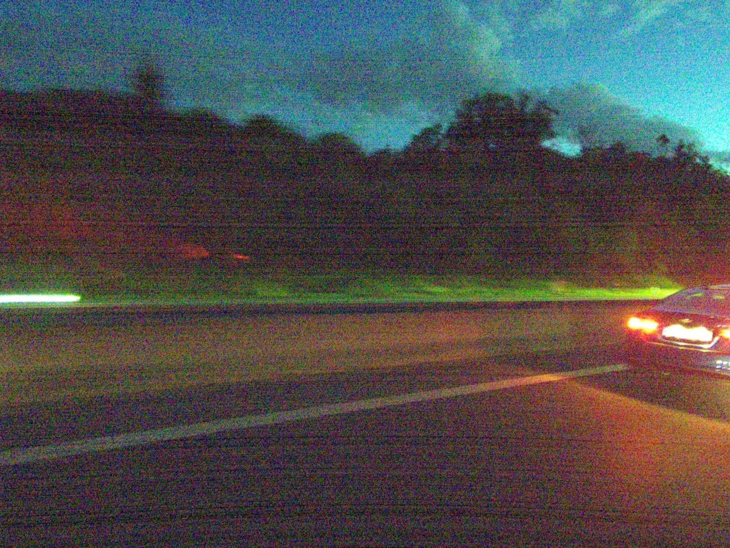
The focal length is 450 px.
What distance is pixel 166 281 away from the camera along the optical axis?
2548 cm

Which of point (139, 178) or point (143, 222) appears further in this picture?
point (139, 178)

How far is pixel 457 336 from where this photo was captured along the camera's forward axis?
805 centimetres

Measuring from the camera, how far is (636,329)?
12.9 ft

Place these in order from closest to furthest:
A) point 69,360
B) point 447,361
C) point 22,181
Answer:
point 69,360 → point 447,361 → point 22,181

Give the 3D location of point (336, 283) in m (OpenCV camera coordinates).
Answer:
(-1.88, 0.64, 30.37)

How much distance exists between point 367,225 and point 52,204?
22.8m

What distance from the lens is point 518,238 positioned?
1945 inches

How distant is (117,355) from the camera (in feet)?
18.0

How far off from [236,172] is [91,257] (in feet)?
55.1

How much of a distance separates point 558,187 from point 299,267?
51494 mm

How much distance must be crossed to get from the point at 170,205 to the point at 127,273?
8381 mm

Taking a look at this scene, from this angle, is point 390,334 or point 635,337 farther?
point 390,334

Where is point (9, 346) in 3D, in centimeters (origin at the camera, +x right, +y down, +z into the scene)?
(-385, 75, 499)

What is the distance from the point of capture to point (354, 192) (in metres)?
40.8

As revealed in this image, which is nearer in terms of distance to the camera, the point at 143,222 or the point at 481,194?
the point at 143,222

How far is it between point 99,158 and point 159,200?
35.8 ft

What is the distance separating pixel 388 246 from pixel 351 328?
29.5 m

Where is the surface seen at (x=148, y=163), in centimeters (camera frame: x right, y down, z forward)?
(-1722, -845, 3644)

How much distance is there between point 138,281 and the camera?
81.4ft

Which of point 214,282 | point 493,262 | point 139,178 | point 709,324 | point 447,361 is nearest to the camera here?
point 709,324

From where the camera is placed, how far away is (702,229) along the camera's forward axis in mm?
76848

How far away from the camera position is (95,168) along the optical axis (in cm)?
3336
